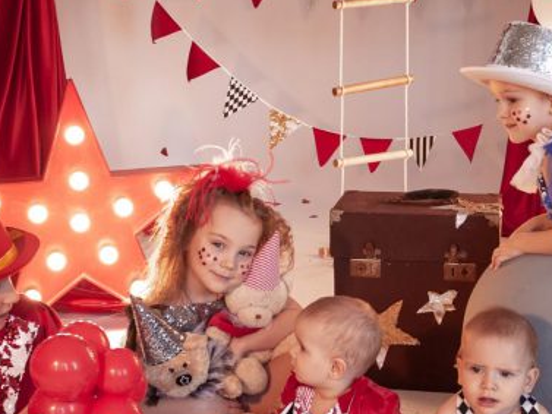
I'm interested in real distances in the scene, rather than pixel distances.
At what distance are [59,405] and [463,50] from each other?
372 cm

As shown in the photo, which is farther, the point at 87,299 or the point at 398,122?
the point at 398,122

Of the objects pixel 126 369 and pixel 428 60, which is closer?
pixel 126 369

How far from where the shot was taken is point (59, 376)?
1830 millimetres

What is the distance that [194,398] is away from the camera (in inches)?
96.2

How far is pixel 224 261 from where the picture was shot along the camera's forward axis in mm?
2398

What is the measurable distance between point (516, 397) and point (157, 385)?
2.81 ft

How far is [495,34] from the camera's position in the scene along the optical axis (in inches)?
198

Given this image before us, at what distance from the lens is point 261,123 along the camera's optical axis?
527 cm

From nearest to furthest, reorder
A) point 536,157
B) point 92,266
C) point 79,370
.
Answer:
1. point 79,370
2. point 536,157
3. point 92,266

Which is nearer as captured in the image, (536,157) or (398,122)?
(536,157)

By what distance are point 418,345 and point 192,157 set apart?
2.46 m

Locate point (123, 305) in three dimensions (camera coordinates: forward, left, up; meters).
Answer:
(3.64, 0.55, -0.35)

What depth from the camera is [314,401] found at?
2.24m

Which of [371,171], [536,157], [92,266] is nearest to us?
[536,157]

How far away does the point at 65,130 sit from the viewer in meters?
3.36

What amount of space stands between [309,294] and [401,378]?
88 centimetres

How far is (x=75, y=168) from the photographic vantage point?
11.1 feet

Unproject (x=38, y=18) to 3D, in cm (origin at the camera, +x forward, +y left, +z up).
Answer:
(415, 95, 75)

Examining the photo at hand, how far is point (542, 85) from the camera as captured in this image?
235cm

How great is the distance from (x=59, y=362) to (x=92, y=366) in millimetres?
71

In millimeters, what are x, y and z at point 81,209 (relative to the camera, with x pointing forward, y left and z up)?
(3363, 642, -12)

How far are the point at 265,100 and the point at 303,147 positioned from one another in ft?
1.15
